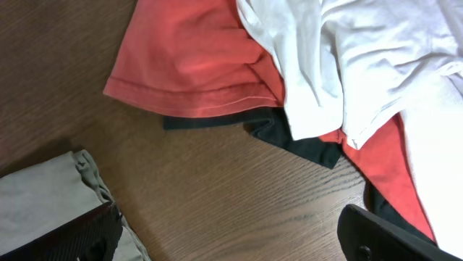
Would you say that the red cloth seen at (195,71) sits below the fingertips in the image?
No
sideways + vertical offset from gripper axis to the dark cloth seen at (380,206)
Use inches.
5.2 in right, then 3.0 in down
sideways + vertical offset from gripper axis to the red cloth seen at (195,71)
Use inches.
1.1 in left, then 1.3 in up
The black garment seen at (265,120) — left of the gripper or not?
No
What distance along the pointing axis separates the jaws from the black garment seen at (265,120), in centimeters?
10.7 cm
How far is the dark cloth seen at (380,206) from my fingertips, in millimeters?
177 mm
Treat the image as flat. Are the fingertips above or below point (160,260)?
Above
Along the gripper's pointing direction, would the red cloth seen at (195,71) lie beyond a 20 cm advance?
No
